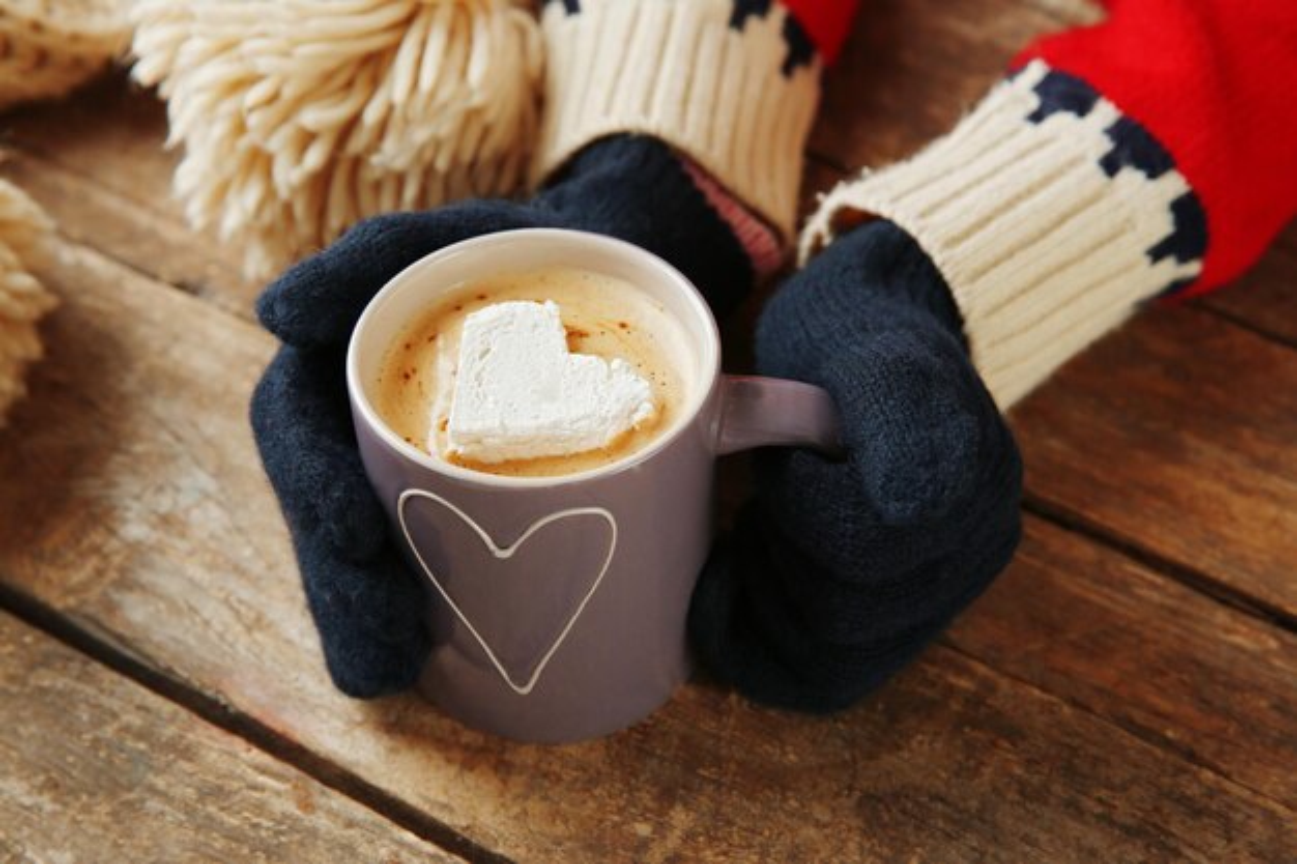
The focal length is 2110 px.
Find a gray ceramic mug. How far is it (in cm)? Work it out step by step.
Location: (570, 539)
Endpoints: (533, 738), (603, 237)
Span in pixels = √((603 - 533)² + (738 - 237)²) = 506 px
Real span ≈ 11.4 cm
Distance from the camera = focal length · real span / span in pixels = 2110 · 11.4 / 506 = 47.5 cm
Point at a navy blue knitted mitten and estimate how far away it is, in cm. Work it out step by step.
Location: (318, 386)
Endpoints: (297, 556), (628, 137)
Span in pixels = √((628 - 297)² + (556 - 137)²) = 534 px
Real span ≈ 12.5 cm
Distance from the camera = focal length · real span / span in pixels = 2110 · 12.5 / 534 = 49.4 cm
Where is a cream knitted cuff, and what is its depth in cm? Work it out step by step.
Location: (1034, 222)
Endpoints: (819, 210), (1204, 235)
Span in pixels = √((1204 - 819)² + (235 - 210)²) = 386 px
Real span ≈ 10.3 cm
Distance from the camera = focal length · real span / span in pixels = 2110 · 10.3 / 386 = 56.3 cm
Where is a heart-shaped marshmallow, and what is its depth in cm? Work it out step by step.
Location: (537, 390)
Endpoints: (456, 373), (655, 413)
Span in pixels = √((655 - 456)² + (413 - 373)²) = 203 px
Real span ≈ 4.5 cm
Distance from the camera = focal length · real span / span in pixels = 2110 · 4.5 / 203 = 46.8 cm
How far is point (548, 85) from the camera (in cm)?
60.6
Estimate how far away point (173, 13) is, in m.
0.583
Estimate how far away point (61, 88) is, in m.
0.653
